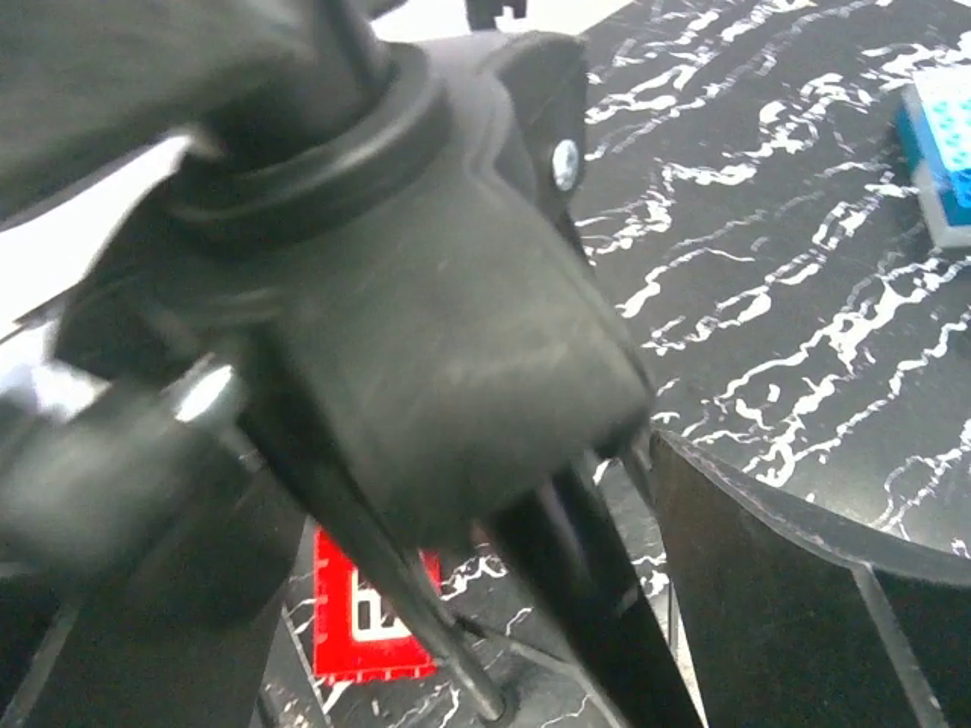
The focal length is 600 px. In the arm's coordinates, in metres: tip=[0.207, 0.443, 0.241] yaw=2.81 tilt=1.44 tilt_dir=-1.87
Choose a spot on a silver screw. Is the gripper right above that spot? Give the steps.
Silver screw: at (568, 152)
Where the gripper would land: (572, 613)
Offset right in the picture ≈ 0.032 m
Offset up in the picture ≈ -0.006 m (as if seen from straight overhead; perspective puts the point's pixel above the landing spot)
Picture right, in the arm's axes = (cos(yaw), sin(yaw)) = (cos(2.81), sin(2.81)) = (-0.946, 0.326)
Picture up, in the arm's axes = (-sin(yaw), cos(yaw)) = (-0.326, -0.946)
Move = offset right × picture right + offset up × picture up = 0.032 × (-0.946, 0.326) + (-0.006) × (-0.326, -0.946) = (-0.028, 0.016) m
Target = tip + move = (0.207, 0.443) + (-0.028, 0.016) = (0.179, 0.459) m
Distance to move = √((-0.028)² + 0.016²) = 0.032 m
Lined up (within 0.02 m)? 0.032 ≥ 0.02, so no
